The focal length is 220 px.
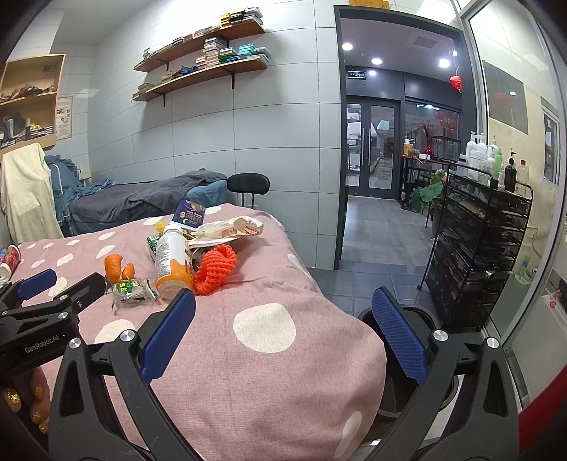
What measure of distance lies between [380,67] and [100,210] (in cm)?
488.2

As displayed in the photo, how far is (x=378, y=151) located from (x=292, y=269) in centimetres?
436.2

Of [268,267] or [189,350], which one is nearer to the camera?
[189,350]

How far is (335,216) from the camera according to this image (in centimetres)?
145.6

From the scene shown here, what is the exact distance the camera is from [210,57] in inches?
41.86

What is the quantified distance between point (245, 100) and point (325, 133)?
607 mm

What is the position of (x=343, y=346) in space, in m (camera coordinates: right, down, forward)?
(0.071, 0.141, 0.229)

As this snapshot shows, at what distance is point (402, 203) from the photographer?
3798mm

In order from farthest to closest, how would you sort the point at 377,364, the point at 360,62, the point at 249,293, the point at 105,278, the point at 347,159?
1. the point at 360,62
2. the point at 347,159
3. the point at 105,278
4. the point at 249,293
5. the point at 377,364

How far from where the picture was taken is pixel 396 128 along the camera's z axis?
362.0cm

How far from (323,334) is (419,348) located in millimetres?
182

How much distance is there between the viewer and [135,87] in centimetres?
142.9

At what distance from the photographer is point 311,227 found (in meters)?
1.531

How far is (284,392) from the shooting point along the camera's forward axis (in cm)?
15.4

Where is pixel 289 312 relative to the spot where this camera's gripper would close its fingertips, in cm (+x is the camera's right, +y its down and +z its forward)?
(0.4, 6.1, 11.6)

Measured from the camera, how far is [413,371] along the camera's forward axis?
6.2cm

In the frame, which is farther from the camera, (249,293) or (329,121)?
(329,121)

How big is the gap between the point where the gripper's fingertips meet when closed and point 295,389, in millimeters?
113

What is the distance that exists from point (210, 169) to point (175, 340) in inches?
64.68

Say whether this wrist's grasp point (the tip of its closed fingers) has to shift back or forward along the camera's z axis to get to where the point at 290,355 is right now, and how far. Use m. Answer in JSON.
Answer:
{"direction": "forward", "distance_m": 0.063}

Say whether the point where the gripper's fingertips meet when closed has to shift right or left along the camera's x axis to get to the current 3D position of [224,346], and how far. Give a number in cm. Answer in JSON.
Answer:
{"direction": "left", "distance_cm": 6.2}

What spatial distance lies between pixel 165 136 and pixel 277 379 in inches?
77.14

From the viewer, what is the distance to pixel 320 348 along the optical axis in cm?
21.2

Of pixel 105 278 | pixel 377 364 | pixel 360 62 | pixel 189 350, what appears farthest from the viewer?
pixel 360 62

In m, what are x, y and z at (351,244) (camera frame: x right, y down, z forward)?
(0.730, 0.166, 2.331)

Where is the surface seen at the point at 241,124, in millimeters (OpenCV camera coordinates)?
(-301, -731, 1375)
